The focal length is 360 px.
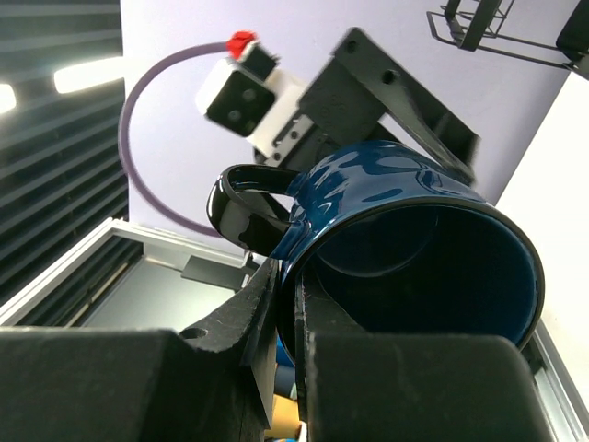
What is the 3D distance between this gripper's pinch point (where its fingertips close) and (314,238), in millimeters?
34

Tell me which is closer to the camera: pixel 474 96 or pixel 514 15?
pixel 514 15

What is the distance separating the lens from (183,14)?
718 mm

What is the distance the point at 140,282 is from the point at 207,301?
2.140 feet

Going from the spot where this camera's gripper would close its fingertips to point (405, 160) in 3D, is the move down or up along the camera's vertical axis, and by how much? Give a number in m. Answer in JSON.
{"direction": "up", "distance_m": 0.042}

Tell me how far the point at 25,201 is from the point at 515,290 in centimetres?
265.2

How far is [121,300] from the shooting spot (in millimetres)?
3108

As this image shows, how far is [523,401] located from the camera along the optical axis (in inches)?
1.19

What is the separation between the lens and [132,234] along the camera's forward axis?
1003 mm

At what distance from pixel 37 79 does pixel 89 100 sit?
425 millimetres

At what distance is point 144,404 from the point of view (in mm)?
30

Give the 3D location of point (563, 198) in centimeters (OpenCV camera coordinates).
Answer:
(40.1, -3.1, 54.7)

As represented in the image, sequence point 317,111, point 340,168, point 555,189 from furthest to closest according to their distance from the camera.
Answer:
point 555,189 → point 317,111 → point 340,168

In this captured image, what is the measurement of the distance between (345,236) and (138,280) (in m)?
3.50

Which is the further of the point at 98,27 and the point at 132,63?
the point at 98,27

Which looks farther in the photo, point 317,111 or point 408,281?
point 317,111

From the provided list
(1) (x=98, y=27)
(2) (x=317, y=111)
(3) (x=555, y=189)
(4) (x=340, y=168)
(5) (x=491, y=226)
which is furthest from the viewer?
(1) (x=98, y=27)

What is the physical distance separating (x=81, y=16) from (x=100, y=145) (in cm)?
84.0

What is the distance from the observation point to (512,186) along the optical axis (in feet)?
2.35

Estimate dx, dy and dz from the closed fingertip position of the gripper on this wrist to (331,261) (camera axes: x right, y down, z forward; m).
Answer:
(0.022, 0.005, 0.051)

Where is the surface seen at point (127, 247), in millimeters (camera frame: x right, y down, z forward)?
(-1613, 264, 3319)

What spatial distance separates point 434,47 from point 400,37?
0.07 metres

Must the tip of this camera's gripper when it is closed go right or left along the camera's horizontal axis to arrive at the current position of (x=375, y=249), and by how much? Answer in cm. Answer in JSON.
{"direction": "right", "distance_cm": 4.6}

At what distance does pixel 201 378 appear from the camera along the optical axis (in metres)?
0.04

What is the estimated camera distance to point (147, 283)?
3.29m

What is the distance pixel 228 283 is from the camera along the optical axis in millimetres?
1096

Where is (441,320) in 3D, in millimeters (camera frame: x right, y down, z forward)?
(66, 48, 169)
